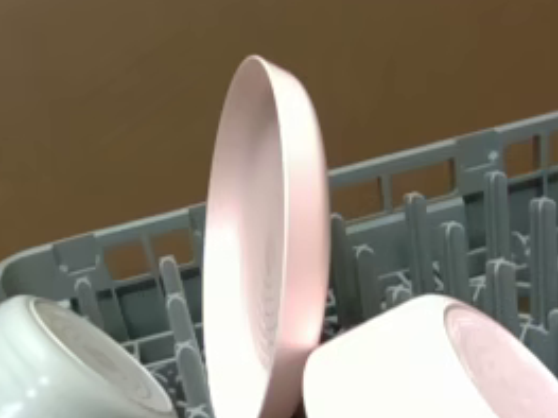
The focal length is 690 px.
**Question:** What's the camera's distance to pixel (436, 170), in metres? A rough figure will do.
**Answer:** Approximately 0.50 metres.

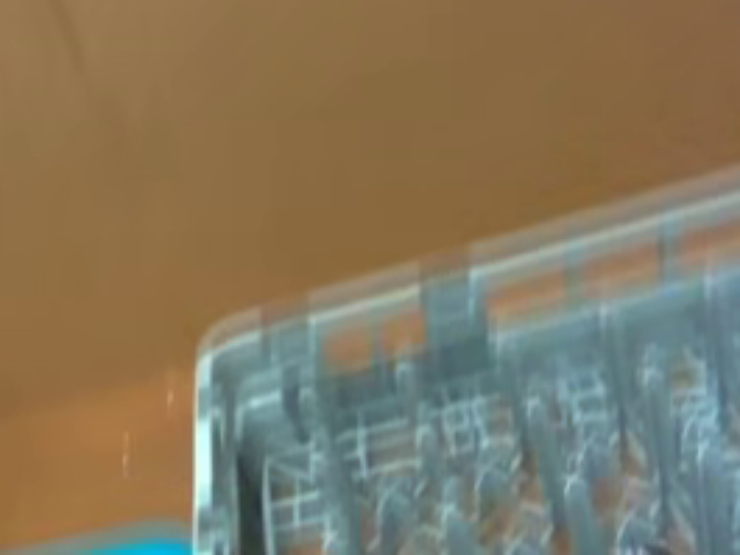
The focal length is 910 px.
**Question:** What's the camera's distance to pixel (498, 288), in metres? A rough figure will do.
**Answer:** Approximately 0.54 metres.

